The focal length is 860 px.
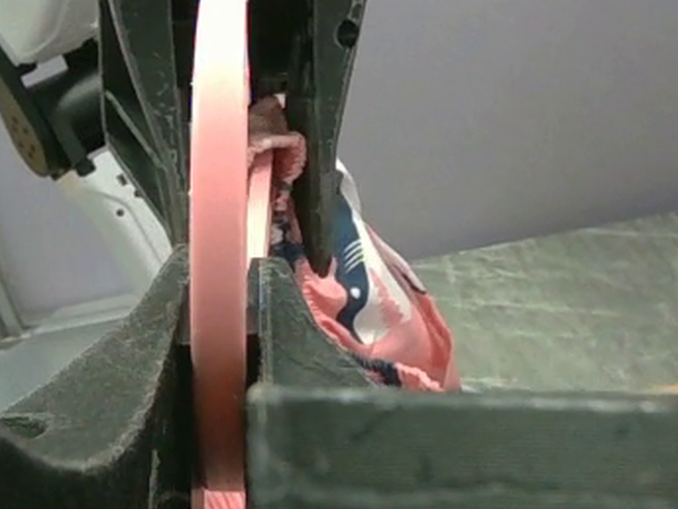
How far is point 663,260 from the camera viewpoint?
909mm

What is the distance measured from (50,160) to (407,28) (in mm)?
383

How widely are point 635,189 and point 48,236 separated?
635mm

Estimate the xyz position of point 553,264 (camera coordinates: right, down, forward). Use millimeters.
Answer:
(222, 8, 920)

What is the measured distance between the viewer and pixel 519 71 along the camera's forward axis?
847 mm

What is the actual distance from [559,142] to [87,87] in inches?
20.74

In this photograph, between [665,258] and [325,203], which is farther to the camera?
[665,258]

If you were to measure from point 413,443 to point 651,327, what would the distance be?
0.86m

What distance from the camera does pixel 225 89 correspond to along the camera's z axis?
0.10m

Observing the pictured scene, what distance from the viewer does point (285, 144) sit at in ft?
0.93

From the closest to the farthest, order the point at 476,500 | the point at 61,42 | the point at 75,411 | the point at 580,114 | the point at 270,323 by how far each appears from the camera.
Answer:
the point at 476,500
the point at 75,411
the point at 270,323
the point at 61,42
the point at 580,114

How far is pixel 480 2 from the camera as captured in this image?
796 mm

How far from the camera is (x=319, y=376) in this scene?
0.297ft

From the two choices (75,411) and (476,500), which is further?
(75,411)

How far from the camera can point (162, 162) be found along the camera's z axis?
0.914 ft

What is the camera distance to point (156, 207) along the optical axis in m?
0.30

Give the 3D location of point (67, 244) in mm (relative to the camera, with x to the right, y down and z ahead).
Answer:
(-284, -10, 873)
